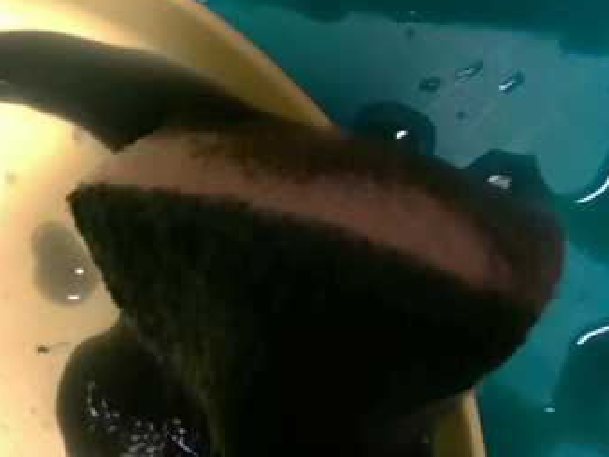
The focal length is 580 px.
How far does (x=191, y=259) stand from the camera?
7.4 cm

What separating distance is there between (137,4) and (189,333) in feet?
0.166

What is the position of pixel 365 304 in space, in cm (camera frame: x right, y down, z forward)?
(0.7, 0.9, 7.1)

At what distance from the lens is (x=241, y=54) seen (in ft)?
0.291

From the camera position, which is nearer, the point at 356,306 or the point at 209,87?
the point at 356,306

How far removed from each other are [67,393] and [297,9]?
7.6cm

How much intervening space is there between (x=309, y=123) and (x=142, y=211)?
30 mm

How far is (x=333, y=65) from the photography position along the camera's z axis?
0.093 m

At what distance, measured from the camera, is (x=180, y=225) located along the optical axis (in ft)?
0.243

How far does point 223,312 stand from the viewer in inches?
2.93

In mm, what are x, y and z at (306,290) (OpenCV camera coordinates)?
(0, 8, 71)

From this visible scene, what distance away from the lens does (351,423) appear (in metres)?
0.077

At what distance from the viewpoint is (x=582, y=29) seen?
0.092 meters

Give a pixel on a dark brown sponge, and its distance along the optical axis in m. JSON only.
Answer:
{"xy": [318, 285], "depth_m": 0.071}

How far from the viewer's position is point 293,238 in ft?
0.231

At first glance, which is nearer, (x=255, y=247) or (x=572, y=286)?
(x=255, y=247)

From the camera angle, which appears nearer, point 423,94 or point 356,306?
point 356,306

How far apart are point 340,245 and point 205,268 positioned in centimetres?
1.8
